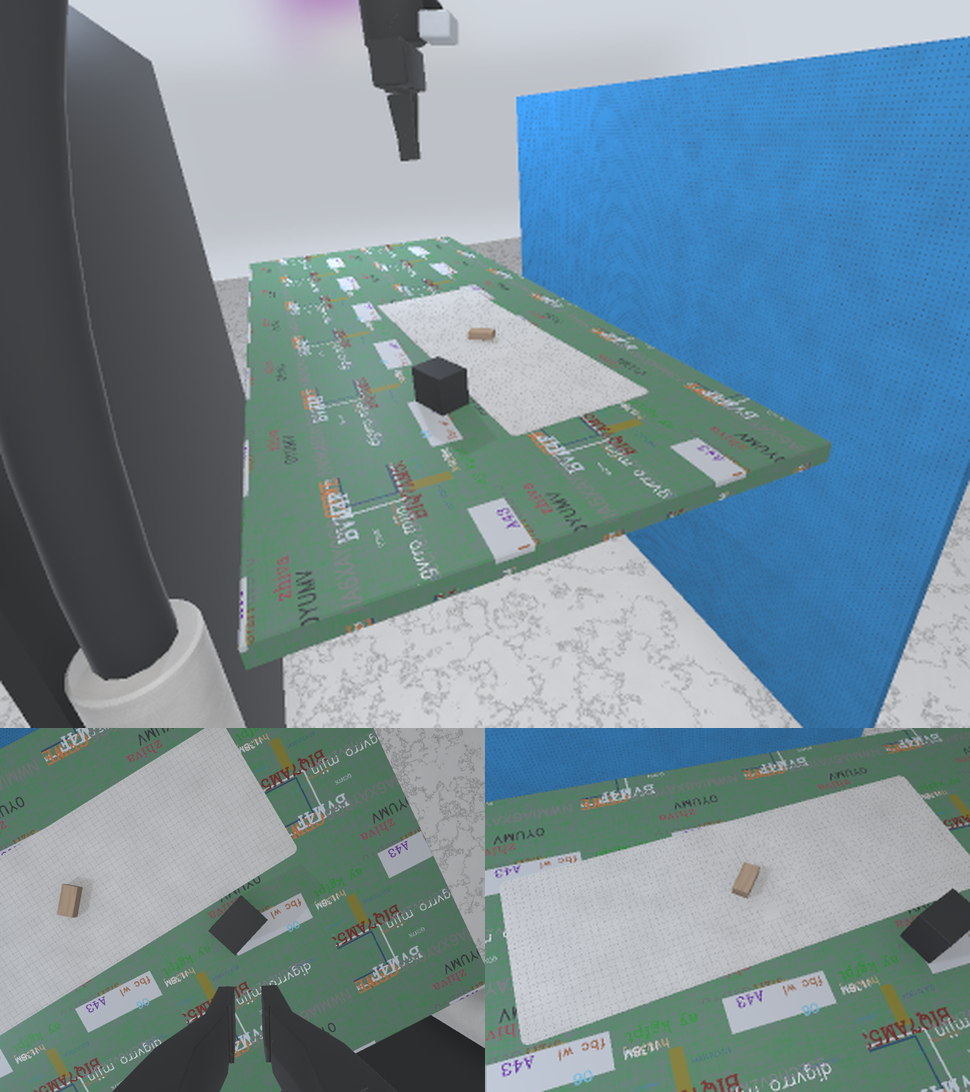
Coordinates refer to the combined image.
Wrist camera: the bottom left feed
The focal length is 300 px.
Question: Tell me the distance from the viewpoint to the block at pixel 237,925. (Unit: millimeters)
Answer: roughly 381 mm

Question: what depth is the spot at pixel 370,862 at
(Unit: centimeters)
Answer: roughly 43.4 cm

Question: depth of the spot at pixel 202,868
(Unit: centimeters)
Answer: roughly 43.0 cm

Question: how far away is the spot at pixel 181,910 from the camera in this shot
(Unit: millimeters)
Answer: roughly 432 mm

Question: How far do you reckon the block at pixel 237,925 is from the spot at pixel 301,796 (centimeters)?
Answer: roughly 21.2 cm

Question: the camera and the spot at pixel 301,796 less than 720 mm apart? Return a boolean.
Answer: true

